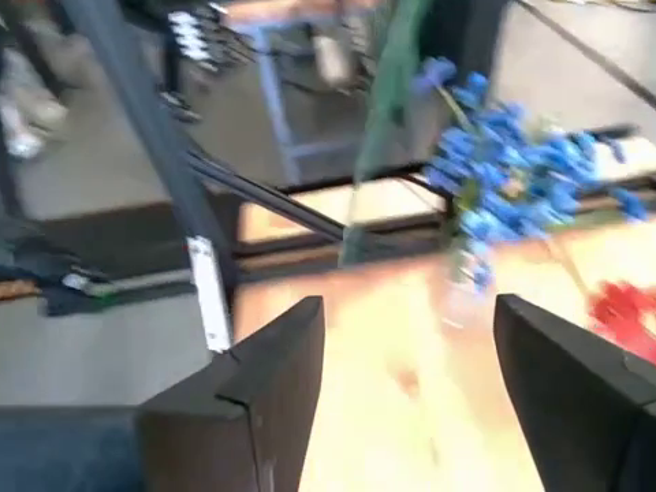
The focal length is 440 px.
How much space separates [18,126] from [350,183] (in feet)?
9.229

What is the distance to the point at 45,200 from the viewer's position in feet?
8.079

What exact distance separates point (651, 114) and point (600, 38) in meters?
0.924

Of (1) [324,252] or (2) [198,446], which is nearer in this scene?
(2) [198,446]

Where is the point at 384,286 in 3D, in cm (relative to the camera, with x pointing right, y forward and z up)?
(8.4, 64.7, -5.9)

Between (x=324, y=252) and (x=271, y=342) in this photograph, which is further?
(x=324, y=252)

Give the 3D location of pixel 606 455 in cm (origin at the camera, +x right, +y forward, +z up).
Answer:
(4.1, 6.2, -3.1)

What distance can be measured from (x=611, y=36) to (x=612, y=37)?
0.022 m

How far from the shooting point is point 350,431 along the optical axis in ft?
1.671

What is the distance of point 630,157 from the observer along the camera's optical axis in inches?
28.45

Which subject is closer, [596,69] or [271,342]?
[271,342]

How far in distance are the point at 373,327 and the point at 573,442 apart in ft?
1.760

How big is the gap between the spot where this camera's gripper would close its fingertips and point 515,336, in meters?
0.027

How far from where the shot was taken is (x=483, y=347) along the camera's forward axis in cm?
55.0

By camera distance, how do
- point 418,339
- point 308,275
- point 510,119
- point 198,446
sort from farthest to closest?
point 308,275 → point 418,339 → point 510,119 → point 198,446

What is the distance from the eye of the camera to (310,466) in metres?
0.492

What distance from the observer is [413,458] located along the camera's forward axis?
1.556 ft

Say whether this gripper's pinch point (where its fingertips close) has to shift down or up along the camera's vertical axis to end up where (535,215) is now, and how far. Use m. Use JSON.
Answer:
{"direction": "up", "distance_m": 0.045}

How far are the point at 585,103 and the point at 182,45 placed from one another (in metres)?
2.008

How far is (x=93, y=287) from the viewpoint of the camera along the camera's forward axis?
71.5 centimetres

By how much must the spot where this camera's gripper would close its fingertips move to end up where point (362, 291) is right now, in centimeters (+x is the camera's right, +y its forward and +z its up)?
(3.3, 53.7, -4.9)

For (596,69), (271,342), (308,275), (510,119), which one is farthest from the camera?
(596,69)

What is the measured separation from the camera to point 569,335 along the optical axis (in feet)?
0.256

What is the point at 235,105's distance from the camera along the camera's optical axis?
2.768 metres

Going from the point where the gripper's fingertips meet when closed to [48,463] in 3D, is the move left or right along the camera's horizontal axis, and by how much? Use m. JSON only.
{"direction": "left", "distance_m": 0.041}

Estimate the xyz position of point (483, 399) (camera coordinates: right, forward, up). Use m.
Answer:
(0.181, 0.503, -0.179)

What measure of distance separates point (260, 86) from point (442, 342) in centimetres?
268.0
